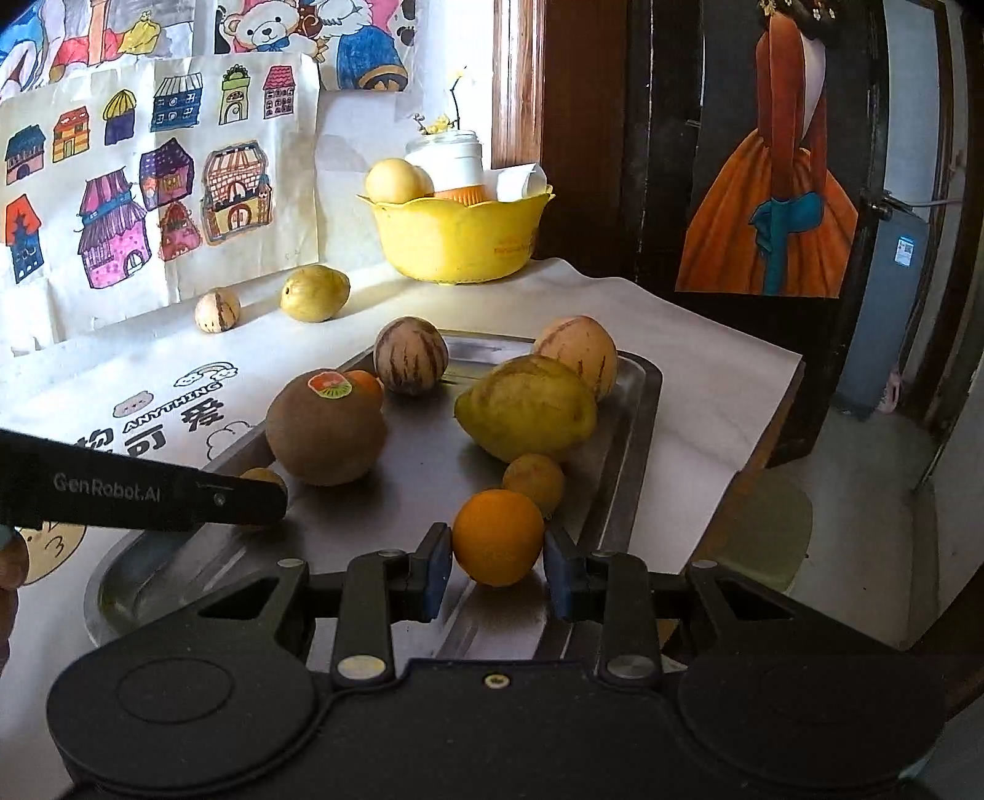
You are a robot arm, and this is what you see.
the pale striped melon-like fruit at 411,351, width
(in millimetres)
46 millimetres.
Which of these two is further from the camera: the yellow bowl, the pale striped melon-like fruit at 411,351?
The yellow bowl.
How far from the camera would you say the small orange fruit at 497,532 is? (in millimetres)
130 millimetres.
Estimate the distance that separates the yellow bowl at 435,240 and the grey tray at 432,468. (in millimetres)
275 millimetres.
From where this photo was taken, how far away is the grey tray? (in millimetres)
227 millimetres.
